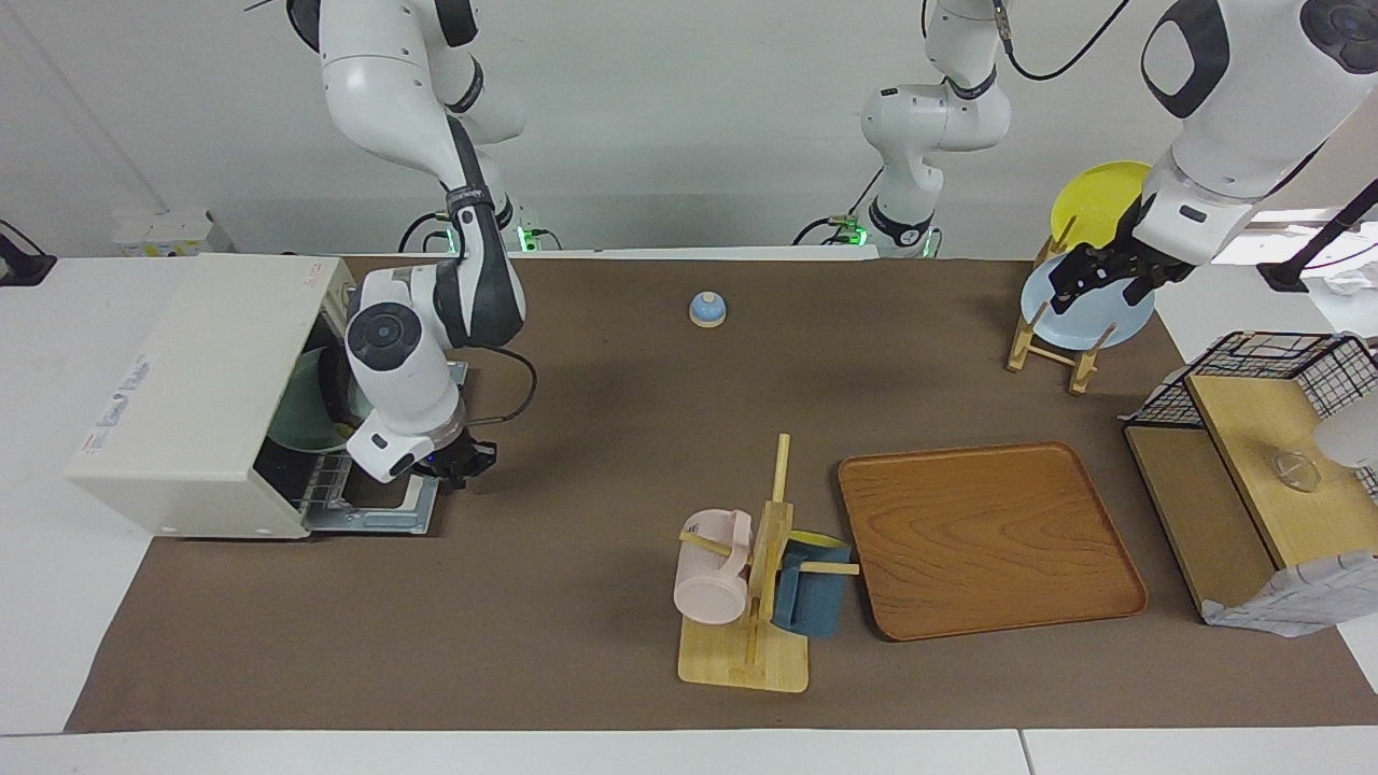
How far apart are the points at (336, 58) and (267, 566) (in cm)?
64.8
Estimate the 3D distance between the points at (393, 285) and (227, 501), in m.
0.35
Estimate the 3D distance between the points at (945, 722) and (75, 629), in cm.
108.4
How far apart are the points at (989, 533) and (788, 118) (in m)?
1.19
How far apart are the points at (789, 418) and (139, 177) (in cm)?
185.7
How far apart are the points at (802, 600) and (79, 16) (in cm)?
191.4
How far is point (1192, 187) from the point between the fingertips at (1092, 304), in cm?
21.6
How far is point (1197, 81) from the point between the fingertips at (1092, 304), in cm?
28.0
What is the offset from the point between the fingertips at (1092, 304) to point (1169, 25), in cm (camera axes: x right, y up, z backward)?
-5.5, 21.8, 20.1
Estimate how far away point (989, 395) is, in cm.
107.3
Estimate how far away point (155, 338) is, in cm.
84.5
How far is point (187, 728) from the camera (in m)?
0.77
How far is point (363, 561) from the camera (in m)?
0.90
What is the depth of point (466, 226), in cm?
72.3
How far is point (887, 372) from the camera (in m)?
1.10
